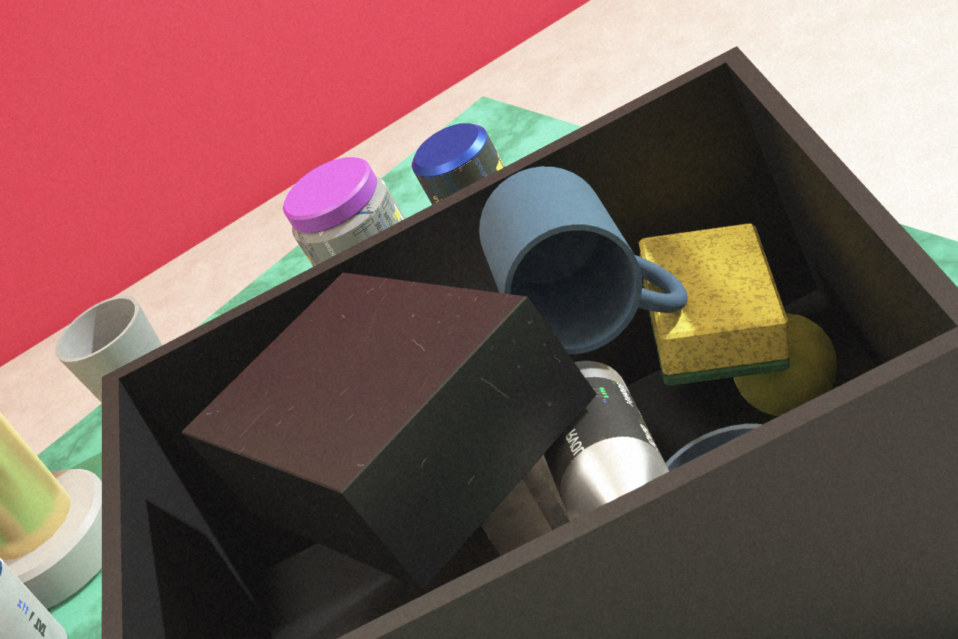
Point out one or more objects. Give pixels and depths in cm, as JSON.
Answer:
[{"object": "mug", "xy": [571, 263], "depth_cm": 86.1}, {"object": "sponge", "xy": [718, 307], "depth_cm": 81.7}]

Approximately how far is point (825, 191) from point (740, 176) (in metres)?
0.14

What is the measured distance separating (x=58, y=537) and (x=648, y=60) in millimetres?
2320

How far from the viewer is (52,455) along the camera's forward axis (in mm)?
1196

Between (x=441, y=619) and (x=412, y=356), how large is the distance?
14.4 cm

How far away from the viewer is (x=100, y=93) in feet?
10.53

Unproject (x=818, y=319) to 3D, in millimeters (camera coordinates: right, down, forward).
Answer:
(199, 0, 928)

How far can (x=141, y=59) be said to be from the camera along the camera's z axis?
320.7cm

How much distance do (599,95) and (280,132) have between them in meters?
0.70

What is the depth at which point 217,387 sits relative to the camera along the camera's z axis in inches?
35.43

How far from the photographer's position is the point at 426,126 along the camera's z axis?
11.096 feet

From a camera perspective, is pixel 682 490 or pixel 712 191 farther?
pixel 712 191

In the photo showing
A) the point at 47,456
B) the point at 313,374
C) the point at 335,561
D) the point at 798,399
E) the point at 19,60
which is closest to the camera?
the point at 313,374

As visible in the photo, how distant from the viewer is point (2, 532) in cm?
103.1

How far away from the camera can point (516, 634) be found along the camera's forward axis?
25.53 inches

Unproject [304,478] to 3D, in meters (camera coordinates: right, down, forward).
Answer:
(-0.078, 0.071, 0.703)

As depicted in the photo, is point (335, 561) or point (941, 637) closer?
point (941, 637)

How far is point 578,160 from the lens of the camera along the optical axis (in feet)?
2.86
